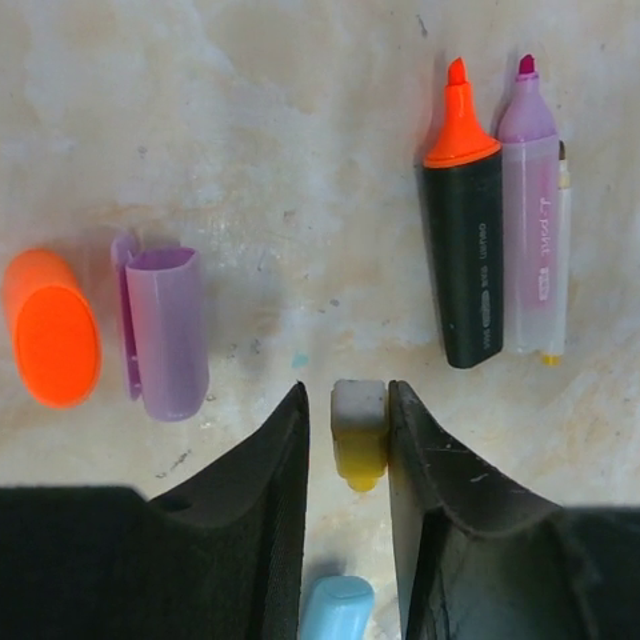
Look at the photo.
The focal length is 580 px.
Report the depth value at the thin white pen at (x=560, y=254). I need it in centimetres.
Looks like 21.2cm.

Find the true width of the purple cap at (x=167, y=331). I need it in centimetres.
Maybe 1.9cm.

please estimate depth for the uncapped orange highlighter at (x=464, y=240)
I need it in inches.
The camera is 7.1in from the uncapped orange highlighter at (x=464, y=240).

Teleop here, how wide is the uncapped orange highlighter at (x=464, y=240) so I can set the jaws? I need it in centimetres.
Around 2.6cm across.

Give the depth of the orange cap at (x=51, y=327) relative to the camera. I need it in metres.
Roughly 0.110m.

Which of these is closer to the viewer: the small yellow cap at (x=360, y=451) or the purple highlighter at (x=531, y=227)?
The small yellow cap is nearer.

